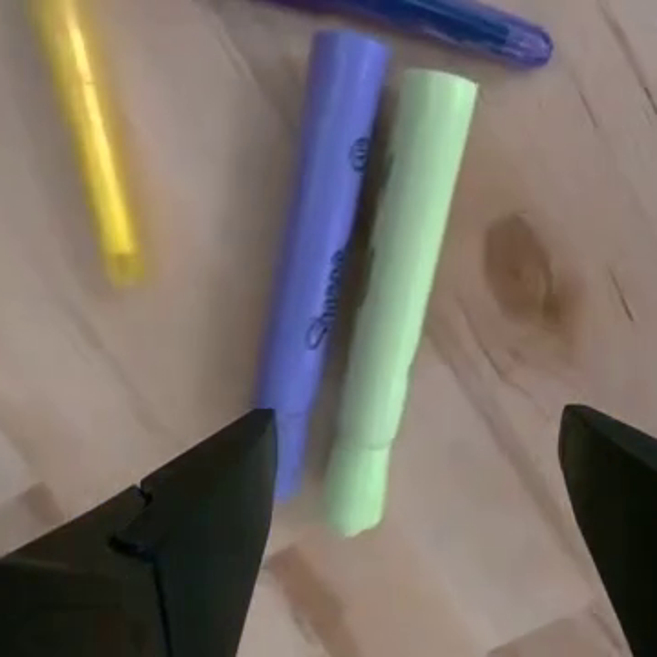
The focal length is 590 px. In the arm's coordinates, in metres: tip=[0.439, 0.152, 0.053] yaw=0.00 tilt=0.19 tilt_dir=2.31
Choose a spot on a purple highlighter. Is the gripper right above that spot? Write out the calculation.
Purple highlighter: at (323, 256)
Going straight down, the gripper lands at: (435, 351)
Offset right in the image ≈ -0.027 m
Offset up in the image ≈ 0.028 m
Image right, in the arm's axes = (cos(yaw), sin(yaw)) = (cos(0.00), sin(0.00)) = (1.000, 0.000)
Image up, in the arm's axes = (-sin(yaw), cos(yaw)) = (0.000, 1.000)
Move = offset right × image right + offset up × image up = -0.027 × (1.000, 0.000) + 0.028 × (0.000, 1.000) = (-0.027, 0.028) m
New position = tip + move = (0.439, 0.152) + (-0.027, 0.028) = (0.412, 0.180) m
Length of the move = √((-0.027)² + 0.028²) = 0.039 m
Lined up (within 0.02 m)? 0.039 ≥ 0.02, so no
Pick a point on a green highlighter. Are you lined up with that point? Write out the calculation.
Green highlighter: at (396, 292)
Going straight down, the gripper lands at: (435, 351)
Offset right in the image ≈ -0.009 m
Offset up in the image ≈ 0.019 m
Image right, in the arm's axes = (cos(yaw), sin(yaw)) = (cos(0.00), sin(0.00)) = (1.000, 0.000)
Image up, in the arm's axes = (-sin(yaw), cos(yaw)) = (0.000, 1.000)
Move = offset right × image right + offset up × image up = -0.009 × (1.000, 0.000) + 0.019 × (0.000, 1.000) = (-0.009, 0.019) m
New position = tip + move = (0.439, 0.152) + (-0.009, 0.019) = (0.430, 0.171) m
Length of the move = √((-0.009)² + 0.019²) = 0.021 m
Lined up (within 0.02 m)? 0.021 ≥ 0.02, so no
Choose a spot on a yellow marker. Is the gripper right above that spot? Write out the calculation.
Yellow marker: at (86, 137)
Going straight down, the gripper lands at: (435, 351)
Offset right in the image ≈ -0.088 m
Offset up in the image ≈ 0.057 m
Image right, in the arm's axes = (cos(yaw), sin(yaw)) = (cos(0.00), sin(0.00)) = (1.000, 0.000)
Image up, in the arm's axes = (-sin(yaw), cos(yaw)) = (0.000, 1.000)
Move = offset right × image right + offset up × image up = -0.088 × (1.000, 0.000) + 0.057 × (0.000, 1.000) = (-0.088, 0.057) m
New position = tip + move = (0.439, 0.152) + (-0.088, 0.057) = (0.351, 0.209) m
Length of the move = √((-0.088)² + 0.057²) = 0.105 m
Lined up (within 0.02 m)? 0.105 ≥ 0.02, so no
